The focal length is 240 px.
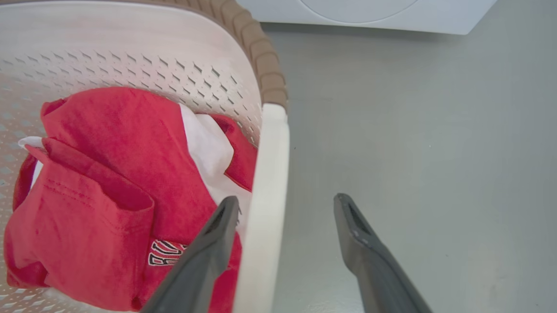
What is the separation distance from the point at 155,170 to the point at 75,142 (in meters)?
0.059

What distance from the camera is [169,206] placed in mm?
170

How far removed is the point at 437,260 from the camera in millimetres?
210

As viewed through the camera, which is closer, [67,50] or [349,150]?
[67,50]

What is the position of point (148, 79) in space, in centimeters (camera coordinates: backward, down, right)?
(-16.5, -5.4, -9.0)

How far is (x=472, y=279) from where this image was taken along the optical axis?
0.666 ft

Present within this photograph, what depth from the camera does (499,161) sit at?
218 millimetres

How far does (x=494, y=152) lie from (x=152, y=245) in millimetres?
313

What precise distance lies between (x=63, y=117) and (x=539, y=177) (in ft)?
1.333

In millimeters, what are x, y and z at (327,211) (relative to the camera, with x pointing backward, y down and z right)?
(-228, 54, 48)

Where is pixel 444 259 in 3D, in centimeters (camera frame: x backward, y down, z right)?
(-21.0, 9.5, 15.4)

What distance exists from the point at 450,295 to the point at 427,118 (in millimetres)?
168

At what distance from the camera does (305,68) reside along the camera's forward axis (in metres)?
0.253

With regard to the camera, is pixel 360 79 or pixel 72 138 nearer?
pixel 72 138

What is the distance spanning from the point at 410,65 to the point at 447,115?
6.3 cm

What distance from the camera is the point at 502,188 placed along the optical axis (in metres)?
0.213

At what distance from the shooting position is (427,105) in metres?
0.237

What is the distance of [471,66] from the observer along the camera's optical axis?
23.7cm

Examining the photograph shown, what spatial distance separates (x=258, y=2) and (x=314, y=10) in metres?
0.047

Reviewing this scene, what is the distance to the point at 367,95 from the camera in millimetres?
244

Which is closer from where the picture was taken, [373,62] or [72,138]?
[72,138]
